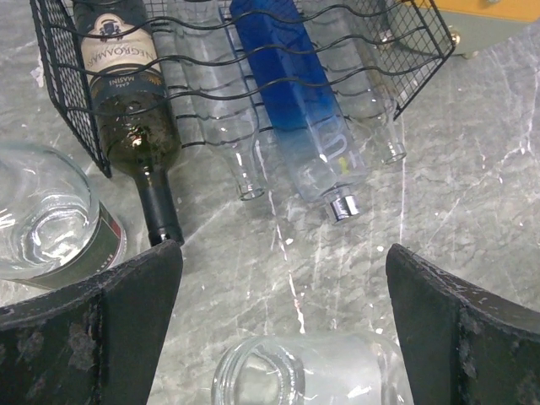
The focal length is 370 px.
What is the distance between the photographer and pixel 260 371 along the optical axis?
361 millimetres

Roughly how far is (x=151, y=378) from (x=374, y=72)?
19.10 inches

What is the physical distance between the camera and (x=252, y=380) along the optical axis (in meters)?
0.359

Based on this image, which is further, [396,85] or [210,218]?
[396,85]

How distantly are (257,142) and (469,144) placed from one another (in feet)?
1.018

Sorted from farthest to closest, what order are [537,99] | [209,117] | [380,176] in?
[537,99] → [380,176] → [209,117]

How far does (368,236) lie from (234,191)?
0.169 metres

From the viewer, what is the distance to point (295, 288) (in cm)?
39.7

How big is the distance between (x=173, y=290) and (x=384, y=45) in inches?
20.01

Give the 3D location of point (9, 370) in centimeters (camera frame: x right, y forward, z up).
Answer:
(-4.2, 6.1, -2.7)

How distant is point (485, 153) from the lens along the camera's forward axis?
0.508 meters

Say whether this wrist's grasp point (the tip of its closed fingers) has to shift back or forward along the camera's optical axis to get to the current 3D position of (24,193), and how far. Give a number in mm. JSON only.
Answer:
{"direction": "forward", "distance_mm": 75}

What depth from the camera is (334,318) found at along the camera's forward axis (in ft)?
1.291

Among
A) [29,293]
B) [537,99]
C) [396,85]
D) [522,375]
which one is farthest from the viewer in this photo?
[537,99]

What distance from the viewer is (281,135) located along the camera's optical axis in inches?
16.36

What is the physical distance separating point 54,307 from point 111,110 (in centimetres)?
30.8

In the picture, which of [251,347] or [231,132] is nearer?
[251,347]

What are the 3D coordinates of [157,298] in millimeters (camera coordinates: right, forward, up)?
(-37, 124, -32)

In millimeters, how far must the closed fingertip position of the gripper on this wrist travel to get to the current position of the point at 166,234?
209

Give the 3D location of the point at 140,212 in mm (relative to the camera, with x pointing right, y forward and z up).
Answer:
(-136, 397, -10)

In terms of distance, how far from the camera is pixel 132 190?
0.404 m

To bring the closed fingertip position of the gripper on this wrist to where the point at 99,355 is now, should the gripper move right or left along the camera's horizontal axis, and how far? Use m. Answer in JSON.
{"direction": "left", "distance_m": 0.045}

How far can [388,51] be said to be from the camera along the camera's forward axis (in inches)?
20.94

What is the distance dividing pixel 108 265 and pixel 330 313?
228 millimetres

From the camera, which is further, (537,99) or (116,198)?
(537,99)

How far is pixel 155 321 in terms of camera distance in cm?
12.3

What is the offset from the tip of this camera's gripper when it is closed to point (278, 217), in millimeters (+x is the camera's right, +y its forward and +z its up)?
(5, 272, 1)
